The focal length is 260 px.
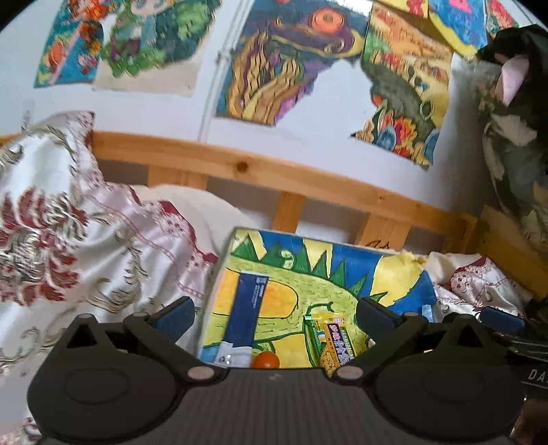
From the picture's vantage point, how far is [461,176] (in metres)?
0.55

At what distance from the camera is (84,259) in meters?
0.26

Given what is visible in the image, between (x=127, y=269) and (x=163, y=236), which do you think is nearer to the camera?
(x=127, y=269)

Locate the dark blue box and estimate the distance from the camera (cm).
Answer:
(248, 307), 32.9 cm

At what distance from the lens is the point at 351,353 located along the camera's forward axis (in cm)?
28.6

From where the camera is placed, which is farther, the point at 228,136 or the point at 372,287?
the point at 228,136

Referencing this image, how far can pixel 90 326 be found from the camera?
6.9cm

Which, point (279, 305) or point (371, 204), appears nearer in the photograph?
point (279, 305)

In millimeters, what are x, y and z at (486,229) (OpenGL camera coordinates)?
(577, 23, -520)

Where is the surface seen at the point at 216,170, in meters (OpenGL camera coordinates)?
(-0.107, 0.121, -0.439)

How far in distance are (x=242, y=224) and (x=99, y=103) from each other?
0.43 m

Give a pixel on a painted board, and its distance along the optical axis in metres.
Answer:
(342,274), 0.419 metres

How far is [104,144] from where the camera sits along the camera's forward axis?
0.39 meters

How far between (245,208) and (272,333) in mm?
255

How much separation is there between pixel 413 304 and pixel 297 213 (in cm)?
27.3

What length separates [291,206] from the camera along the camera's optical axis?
0.48 metres

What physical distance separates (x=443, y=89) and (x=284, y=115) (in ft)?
1.40

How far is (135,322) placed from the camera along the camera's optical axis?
0.270ft

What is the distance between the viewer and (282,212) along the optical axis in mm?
483
